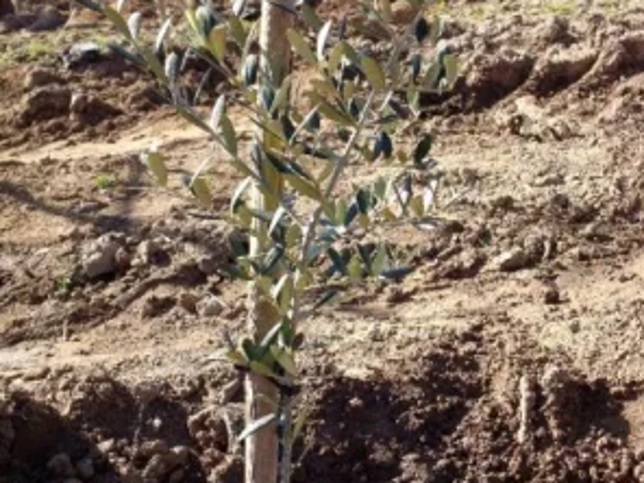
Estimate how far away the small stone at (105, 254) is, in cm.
454.3
